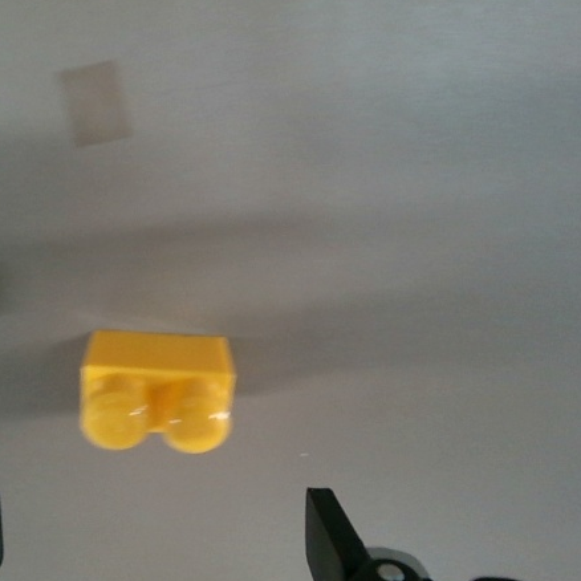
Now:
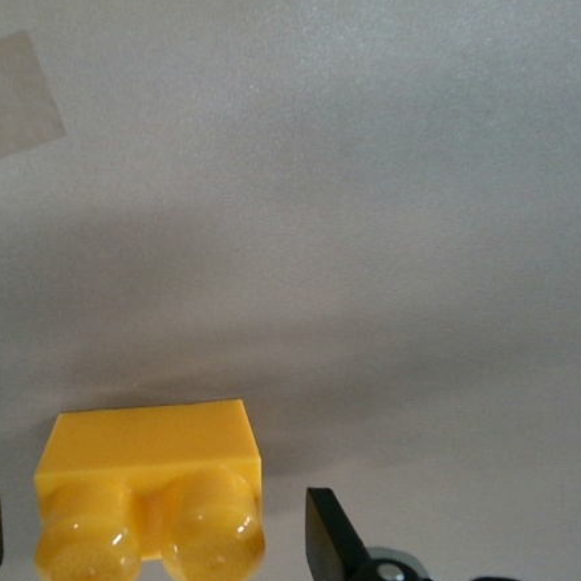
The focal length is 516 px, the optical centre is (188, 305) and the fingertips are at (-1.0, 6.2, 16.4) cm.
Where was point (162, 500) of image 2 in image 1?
[163, 393]
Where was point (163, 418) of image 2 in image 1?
[169, 342]
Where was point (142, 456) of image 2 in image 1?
[153, 364]
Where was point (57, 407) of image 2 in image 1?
[96, 325]
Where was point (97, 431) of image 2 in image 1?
[122, 345]
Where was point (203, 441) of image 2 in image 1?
[196, 360]
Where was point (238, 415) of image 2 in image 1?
[221, 347]
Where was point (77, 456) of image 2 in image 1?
[109, 358]
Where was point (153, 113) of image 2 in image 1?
[194, 124]
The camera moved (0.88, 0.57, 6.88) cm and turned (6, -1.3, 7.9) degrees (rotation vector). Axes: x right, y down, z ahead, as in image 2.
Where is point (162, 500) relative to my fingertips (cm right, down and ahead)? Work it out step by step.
In image 1: (163, 393)
Lens distortion: small
Corrected for the turn = (163, 393) rotated by (-6, 1.3, -7.9) degrees = (191, 451)
Disparity in y = 451 − 500 = -49 px
Pixels from centre = 451 − 305 = 146 px
Depth = (focal length × move down − pixels from centre × move ahead) / disparity = (516 × 0.57 − 146 × 6.88) / (-49) = (294.12 − 1004.48) / (-49) = -710.36 / (-49) = 14.5 cm
Right of the camera = (x − centre x) × depth / focal length = (162 − 188) × 14.5 / 516 = -0.7 cm
Down from the camera = (y − centre y) × depth / focal length = (500 − 305) × 14.5 / 516 = 5.5 cm
From the fingertips = (right, down, depth) − fingertips = (-0.7, 5.5, 14.5) − (-1.0, 6.2, 16.4) = (0.3, -0.7, -1.9) cm
Would the fingertips close on that exact spot? yes
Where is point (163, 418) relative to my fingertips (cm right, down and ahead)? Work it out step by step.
In image 1: (169, 342)
Lens distortion: small
Corrected for the turn = (169, 342) rotated by (-6, 1.3, -7.9) degrees = (190, 398)
Disparity in x = 190 − 163 = 27 px
Pixels from centre = 190 − 188 = 2 px
Depth = (focal length × move right − pixels from centre × move ahead) / disparity = (516 × 0.88 − 2 × 6.88) / 27 = (454.08 − 13.76) / 27 = 440.32 / 27 = 16.3 cm
Right of the camera = (x − centre x) × depth / focal length = (163 − 188) × 16.3 / 516 = -0.8 cm
Down from the camera = (y − centre y) × depth / focal length = (418 − 305) × 16.3 / 516 = 3.6 cm
From the fingertips = (right, down, depth) − fingertips = (-0.8, 3.6, 16.3) − (-1.0, 6.2, 16.4) = (0.2, -2.6, -0.1) cm
Would the fingertips close on that exact spot? no
